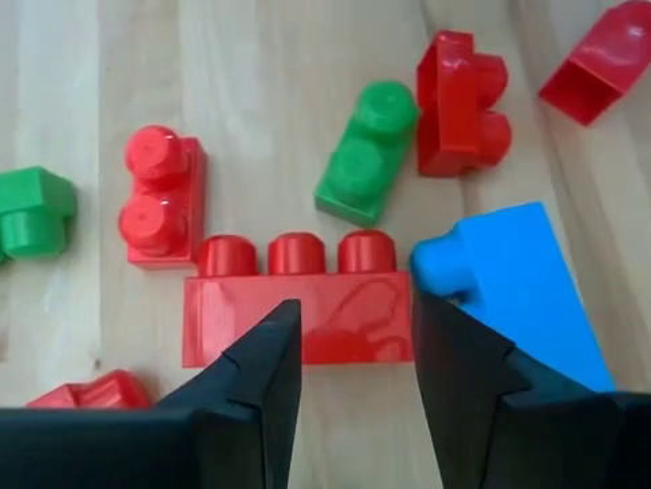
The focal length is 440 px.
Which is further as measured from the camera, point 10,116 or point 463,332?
point 10,116

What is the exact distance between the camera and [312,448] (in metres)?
0.197

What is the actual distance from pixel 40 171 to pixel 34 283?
0.190 feet

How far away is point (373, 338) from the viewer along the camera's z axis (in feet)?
0.588

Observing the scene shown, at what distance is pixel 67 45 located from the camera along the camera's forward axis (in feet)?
0.811

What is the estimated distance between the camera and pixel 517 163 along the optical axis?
23.2 cm

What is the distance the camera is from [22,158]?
230 millimetres

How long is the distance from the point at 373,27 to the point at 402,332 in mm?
174

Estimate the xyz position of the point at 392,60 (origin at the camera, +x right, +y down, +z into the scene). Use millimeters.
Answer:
(37, -102, 246)

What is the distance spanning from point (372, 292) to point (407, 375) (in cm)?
5.0

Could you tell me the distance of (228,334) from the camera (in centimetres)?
17.9

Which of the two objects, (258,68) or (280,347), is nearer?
(280,347)

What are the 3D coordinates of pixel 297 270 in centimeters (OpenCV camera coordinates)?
(-1.2, 1.1, 18.9)

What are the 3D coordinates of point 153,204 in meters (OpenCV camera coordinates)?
(-0.073, -0.017, 0.184)

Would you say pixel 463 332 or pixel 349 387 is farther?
pixel 349 387

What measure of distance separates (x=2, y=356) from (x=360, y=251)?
181 mm

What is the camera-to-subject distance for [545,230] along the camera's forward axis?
7.51 inches

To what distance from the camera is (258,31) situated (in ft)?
0.821

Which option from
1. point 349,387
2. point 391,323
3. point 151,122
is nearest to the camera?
point 391,323

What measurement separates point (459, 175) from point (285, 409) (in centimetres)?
18.1

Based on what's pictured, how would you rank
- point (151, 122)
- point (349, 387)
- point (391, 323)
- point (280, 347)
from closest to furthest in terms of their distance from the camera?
point (280, 347) → point (391, 323) → point (349, 387) → point (151, 122)

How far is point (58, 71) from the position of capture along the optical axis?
0.243 metres
